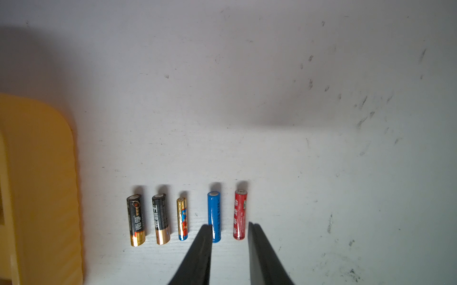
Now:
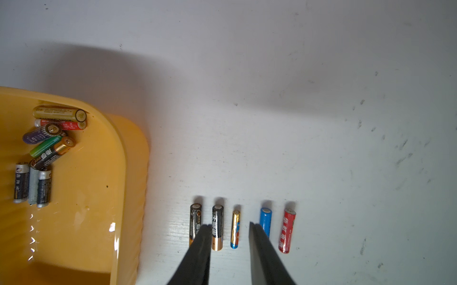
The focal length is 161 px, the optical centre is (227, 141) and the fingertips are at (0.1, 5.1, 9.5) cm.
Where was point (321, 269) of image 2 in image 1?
[286, 253]
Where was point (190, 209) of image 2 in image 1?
[127, 201]
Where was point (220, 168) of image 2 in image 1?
[158, 152]
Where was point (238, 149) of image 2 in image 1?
[176, 128]
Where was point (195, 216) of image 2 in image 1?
[133, 208]
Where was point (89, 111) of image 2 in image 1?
out of view
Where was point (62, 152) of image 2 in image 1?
out of view
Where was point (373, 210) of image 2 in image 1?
[337, 181]
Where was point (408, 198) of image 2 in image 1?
[375, 164]
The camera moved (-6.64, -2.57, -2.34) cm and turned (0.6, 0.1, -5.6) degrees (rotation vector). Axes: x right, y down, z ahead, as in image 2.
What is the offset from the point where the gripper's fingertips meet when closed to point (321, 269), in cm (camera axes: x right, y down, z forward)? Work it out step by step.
Match in image 1: (286, 253)
Lens distortion: small
Corrected for the turn = (286, 253) rotated by (-0.6, -0.1, 5.6) degrees = (275, 261)
Parallax in x = 275 - 321 = -46 px
Pixels from centre = 275 - 227 = 48 px
Depth = (focal length * move right - pixels from centre * move ahead) / parallax = (161 * (-6.64) - 48 * (-2.34)) / (-46) = (-1069.04 - (-112.32)) / (-46) = -956.72 / (-46) = 20.8 cm
Right of the camera ~ 12.2 cm
Down from the camera ~ 15.5 cm
Offset = (right, down, depth) - fingertips = (12.2, 15.5, 20.8) - (0.1, 5.1, 9.5) = (12.1, 10.4, 11.3) cm
Would the fingertips close on that exact spot? no
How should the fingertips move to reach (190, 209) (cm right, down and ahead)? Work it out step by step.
Match in image 1: (127, 201)
Lens distortion: small
Corrected for the turn = (127, 201) rotated by (-0.6, -0.1, 5.6) degrees = (121, 193)
Parallax in x = 121 - 190 = -69 px
Pixels from centre = 121 - 227 = -106 px
Depth = (focal length * move right - pixels from centre * move ahead) / parallax = (161 * (-6.64) - (-106) * (-2.34)) / (-69) = (-1069.04 - 248.04) / (-69) = -1317.08 / (-69) = 19.1 cm
Right of the camera ~ -4.4 cm
Down from the camera ~ 7.5 cm
Offset = (right, down, depth) - fingertips = (-4.4, 7.5, 19.1) - (0.1, 5.1, 9.5) = (-4.5, 2.4, 9.6) cm
Would the fingertips close on that exact spot? no
